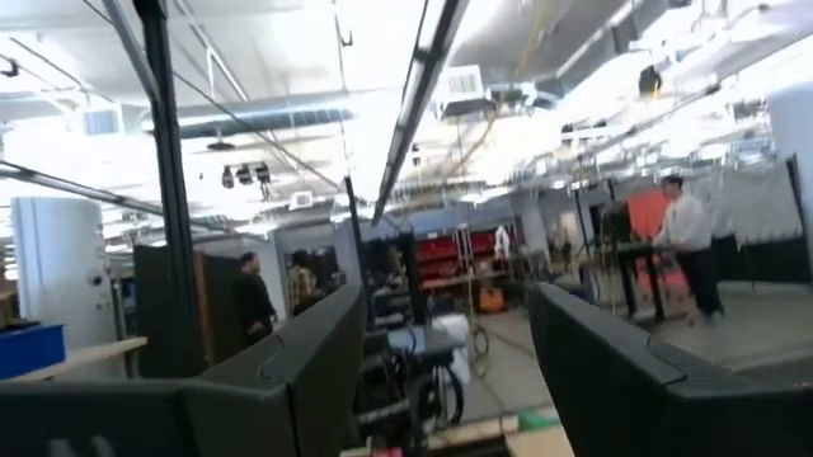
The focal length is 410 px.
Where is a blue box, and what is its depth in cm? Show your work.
Pixel: (32, 347)
Edge pixels: (27, 329), (35, 370)
Size in the image = sqrt((35 - 27)**2 + (370 - 329)**2) = 42 px
Real size ~ 20.0 cm
Distance from the camera = focal length * real size / size in the image = 410 * 20.0 / 42 = 195.2 cm
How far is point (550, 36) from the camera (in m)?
3.614
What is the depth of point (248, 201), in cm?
467.7
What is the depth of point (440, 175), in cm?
511.6
